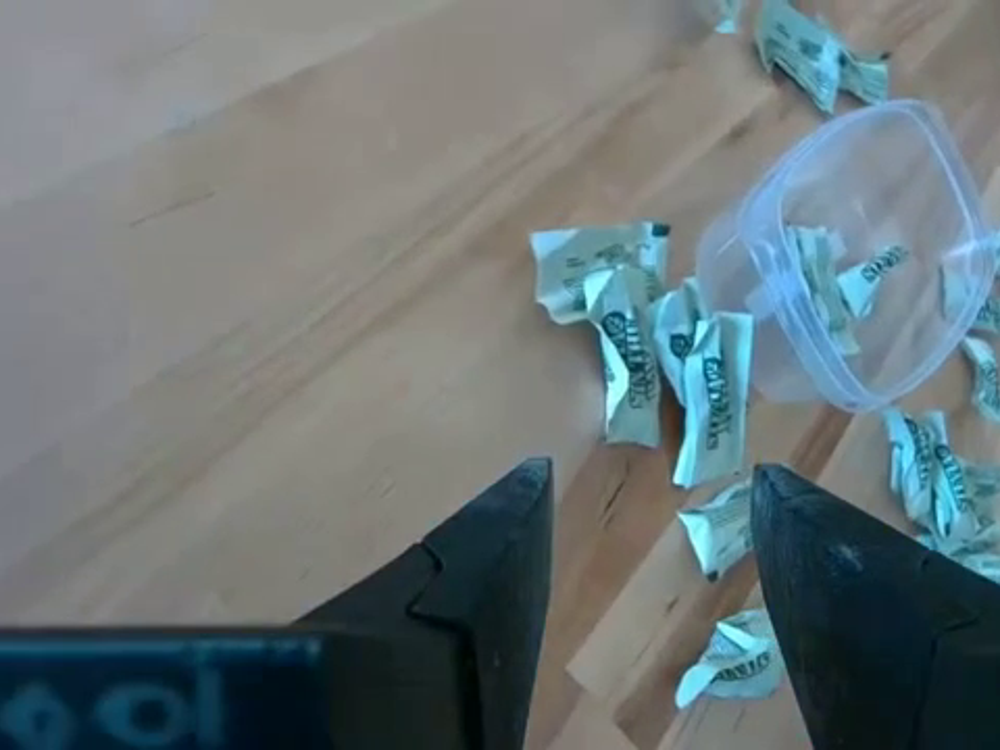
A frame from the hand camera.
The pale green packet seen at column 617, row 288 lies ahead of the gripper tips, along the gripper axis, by 12.0cm.
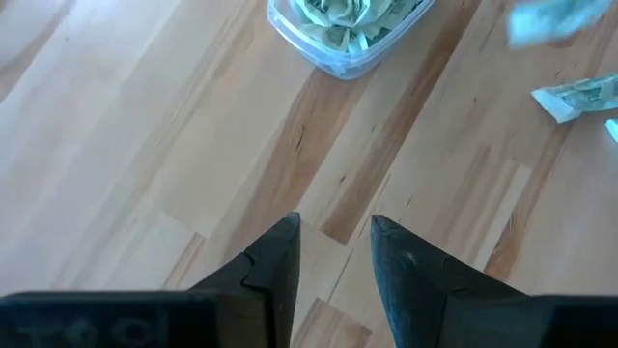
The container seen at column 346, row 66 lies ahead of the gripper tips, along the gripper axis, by 11.5cm.
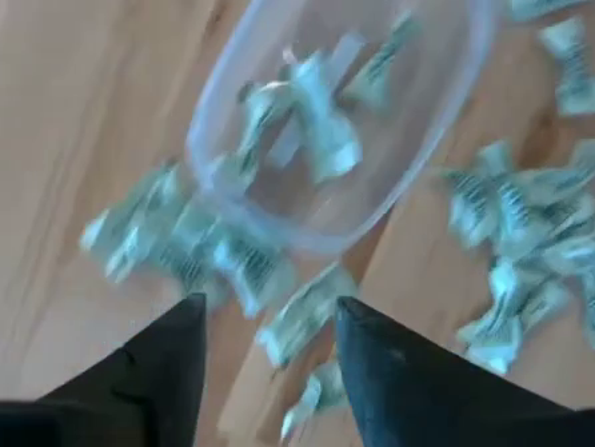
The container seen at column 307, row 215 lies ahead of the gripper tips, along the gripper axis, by 12.9cm.
